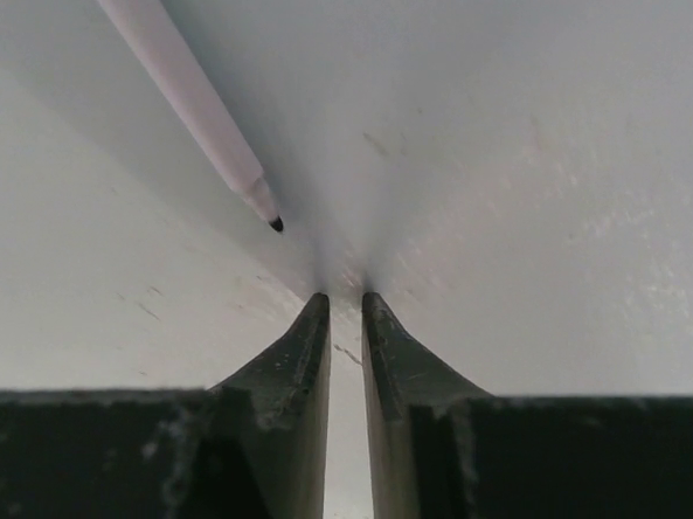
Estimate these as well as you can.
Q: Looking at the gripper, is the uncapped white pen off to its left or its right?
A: left
